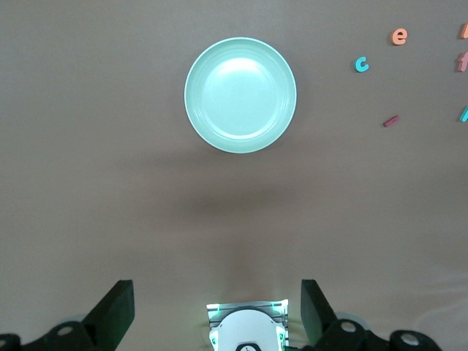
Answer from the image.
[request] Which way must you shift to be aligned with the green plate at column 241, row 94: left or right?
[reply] The answer is right.
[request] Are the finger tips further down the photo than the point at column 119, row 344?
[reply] No.
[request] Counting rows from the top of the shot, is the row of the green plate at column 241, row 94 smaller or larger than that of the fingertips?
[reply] The row number is smaller for the green plate at column 241, row 94.
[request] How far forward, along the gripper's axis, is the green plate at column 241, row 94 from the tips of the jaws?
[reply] The green plate at column 241, row 94: 368 mm.
